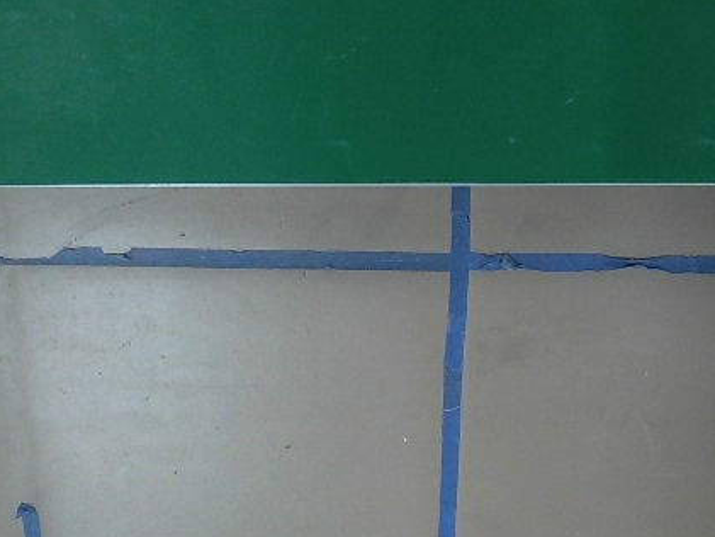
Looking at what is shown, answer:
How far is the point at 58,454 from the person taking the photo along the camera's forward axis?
1.486ft

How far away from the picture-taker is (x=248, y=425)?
1.457 ft

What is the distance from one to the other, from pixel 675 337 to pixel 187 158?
271 millimetres

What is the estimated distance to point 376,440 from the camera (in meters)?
0.44

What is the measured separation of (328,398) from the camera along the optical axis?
43.8cm

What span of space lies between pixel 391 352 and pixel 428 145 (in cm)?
13.8

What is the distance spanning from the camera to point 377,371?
434 mm

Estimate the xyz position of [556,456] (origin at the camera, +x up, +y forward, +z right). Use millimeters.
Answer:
(-107, 440, 113)

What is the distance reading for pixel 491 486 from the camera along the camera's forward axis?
1.463 ft

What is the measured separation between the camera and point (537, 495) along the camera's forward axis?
0.45 m

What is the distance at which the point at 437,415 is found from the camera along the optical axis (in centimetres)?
43.8

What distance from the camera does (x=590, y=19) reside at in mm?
324

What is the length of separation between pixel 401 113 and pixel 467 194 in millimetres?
92

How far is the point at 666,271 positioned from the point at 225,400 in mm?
250

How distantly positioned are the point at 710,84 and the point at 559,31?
2.60 inches

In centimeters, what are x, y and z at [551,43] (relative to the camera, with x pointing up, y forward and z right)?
(9.1, 32.6, 7.9)

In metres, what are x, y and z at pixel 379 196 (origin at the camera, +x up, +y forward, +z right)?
(0.037, 0.413, 0.012)

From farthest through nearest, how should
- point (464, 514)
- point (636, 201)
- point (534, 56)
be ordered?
point (464, 514), point (636, 201), point (534, 56)

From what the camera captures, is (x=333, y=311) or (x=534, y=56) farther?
(x=333, y=311)

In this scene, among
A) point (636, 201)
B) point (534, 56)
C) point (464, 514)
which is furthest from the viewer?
point (464, 514)

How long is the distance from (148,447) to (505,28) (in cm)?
29.5

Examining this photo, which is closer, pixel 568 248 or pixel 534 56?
pixel 534 56

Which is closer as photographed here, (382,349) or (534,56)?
(534,56)
